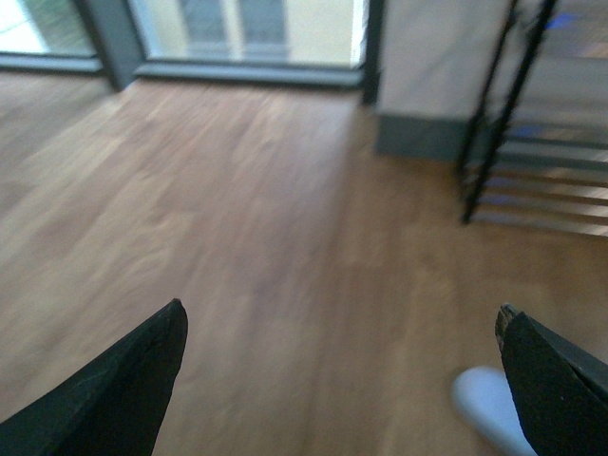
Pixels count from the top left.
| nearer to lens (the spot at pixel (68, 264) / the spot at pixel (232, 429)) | The spot at pixel (232, 429) |
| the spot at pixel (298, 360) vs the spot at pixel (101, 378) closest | The spot at pixel (101, 378) |
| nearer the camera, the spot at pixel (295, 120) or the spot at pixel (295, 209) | The spot at pixel (295, 209) |
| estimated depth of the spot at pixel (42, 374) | 0.610 m |
